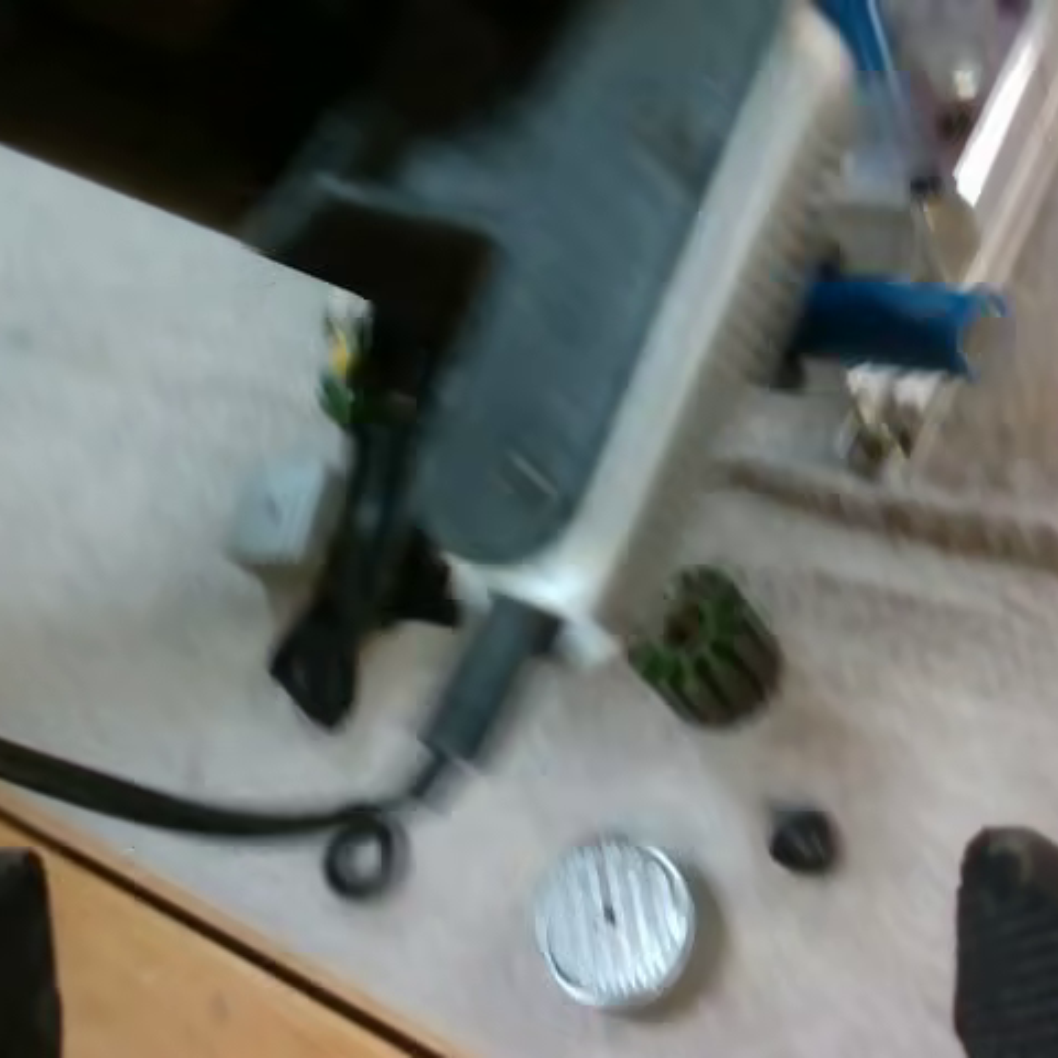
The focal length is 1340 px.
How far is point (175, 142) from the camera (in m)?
0.195
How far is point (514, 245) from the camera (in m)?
0.164
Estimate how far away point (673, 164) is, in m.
0.153
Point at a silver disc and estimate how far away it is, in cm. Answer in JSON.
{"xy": [613, 922], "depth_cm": 39.1}
